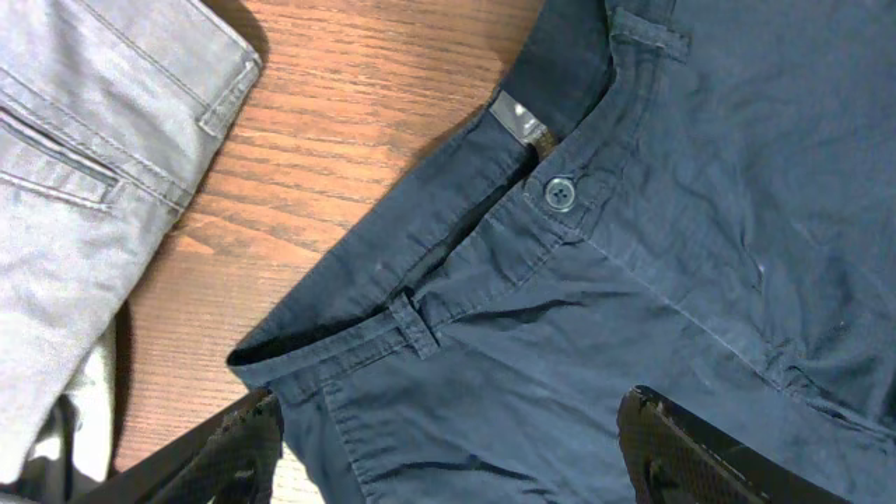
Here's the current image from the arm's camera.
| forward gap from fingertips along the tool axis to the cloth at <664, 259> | 161 mm. |
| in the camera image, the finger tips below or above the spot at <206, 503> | Above. |
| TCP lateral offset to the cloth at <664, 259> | 122 mm to the right. |
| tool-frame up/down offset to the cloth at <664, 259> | 46 mm down. |
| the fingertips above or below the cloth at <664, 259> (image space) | Below. |
